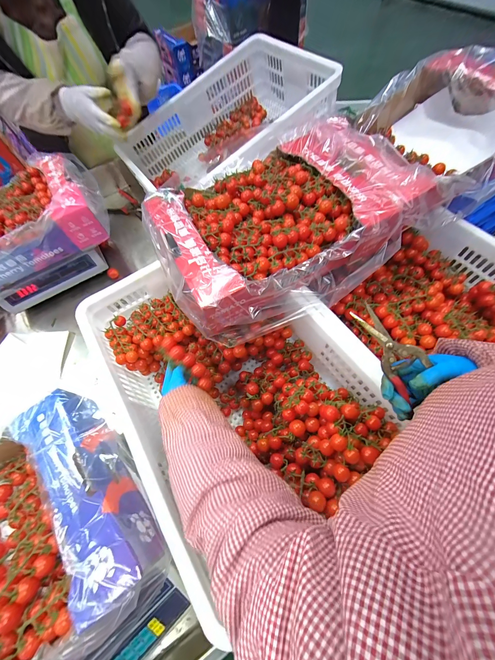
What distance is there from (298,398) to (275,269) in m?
0.230

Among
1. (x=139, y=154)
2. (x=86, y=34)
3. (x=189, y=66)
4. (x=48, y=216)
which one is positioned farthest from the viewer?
(x=189, y=66)

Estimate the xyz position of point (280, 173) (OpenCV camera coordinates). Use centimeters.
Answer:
(6.9, -33.1, 52.8)

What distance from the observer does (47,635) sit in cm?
31.0

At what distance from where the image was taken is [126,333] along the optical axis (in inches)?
21.60

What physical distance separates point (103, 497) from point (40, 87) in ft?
3.146

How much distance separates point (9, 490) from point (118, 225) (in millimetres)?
812

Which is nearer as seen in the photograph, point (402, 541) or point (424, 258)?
point (402, 541)

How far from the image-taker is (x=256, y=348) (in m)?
0.554

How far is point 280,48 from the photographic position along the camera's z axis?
2.466 ft

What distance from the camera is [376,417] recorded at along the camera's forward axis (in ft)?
1.386

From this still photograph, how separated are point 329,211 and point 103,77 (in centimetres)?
78.9

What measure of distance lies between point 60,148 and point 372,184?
936mm

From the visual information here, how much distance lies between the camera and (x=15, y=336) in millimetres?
695

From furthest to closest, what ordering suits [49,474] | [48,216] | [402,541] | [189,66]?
[189,66], [48,216], [49,474], [402,541]

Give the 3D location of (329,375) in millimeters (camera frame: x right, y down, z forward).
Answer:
(186, 103, 568)

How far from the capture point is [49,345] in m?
0.682

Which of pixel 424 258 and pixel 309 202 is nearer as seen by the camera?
pixel 309 202

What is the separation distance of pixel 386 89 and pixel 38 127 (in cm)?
90.4

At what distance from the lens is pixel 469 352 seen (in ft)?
1.049

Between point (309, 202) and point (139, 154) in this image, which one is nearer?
point (309, 202)

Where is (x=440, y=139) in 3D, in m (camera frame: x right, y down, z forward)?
(0.470, -0.464, 0.608)

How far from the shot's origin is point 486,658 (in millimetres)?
102
